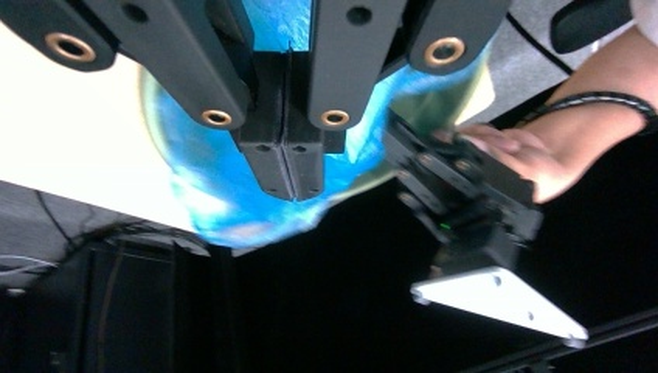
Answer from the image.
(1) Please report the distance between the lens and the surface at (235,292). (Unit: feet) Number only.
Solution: 5.3
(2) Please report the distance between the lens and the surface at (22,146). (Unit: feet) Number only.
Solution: 1.3
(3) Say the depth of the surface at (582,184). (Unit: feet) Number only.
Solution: 3.3
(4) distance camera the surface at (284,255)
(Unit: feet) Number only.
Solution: 5.1
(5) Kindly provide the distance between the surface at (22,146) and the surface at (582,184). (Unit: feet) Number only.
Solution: 4.2
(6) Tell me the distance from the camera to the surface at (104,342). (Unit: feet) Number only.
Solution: 4.2
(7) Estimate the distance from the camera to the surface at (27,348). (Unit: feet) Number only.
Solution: 5.0
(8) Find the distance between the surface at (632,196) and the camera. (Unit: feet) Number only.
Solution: 3.0
